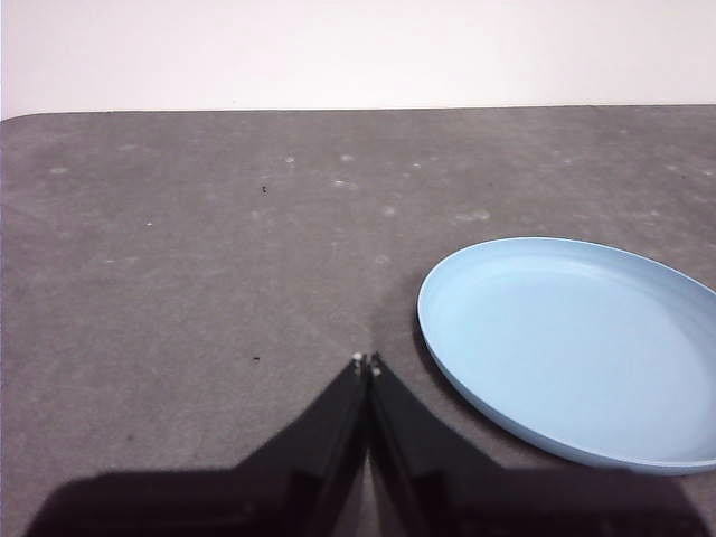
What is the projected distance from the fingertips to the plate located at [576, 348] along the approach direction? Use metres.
0.164

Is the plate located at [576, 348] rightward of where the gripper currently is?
yes

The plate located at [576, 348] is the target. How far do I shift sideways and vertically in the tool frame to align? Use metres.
0.130 to the right; 0.085 down

